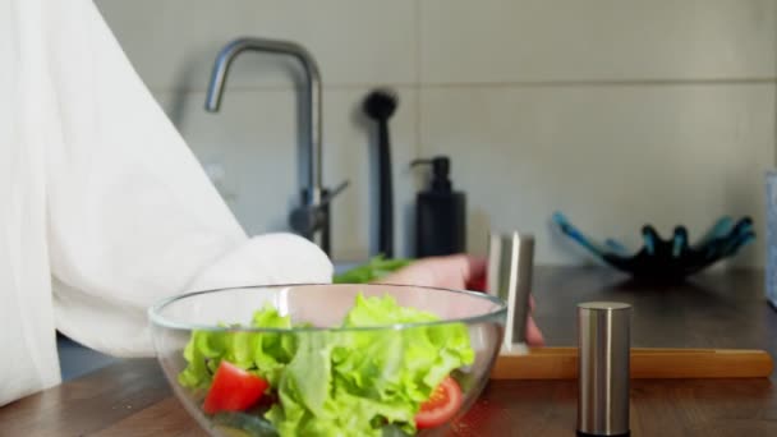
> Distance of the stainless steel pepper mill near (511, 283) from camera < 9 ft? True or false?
true
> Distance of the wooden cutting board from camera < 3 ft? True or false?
false
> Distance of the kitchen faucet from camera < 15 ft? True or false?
true
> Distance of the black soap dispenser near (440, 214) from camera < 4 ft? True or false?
false
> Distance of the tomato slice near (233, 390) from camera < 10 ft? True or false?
true
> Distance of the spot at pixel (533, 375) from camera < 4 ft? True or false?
false
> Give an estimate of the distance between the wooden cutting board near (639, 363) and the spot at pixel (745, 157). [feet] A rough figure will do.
~4 ft
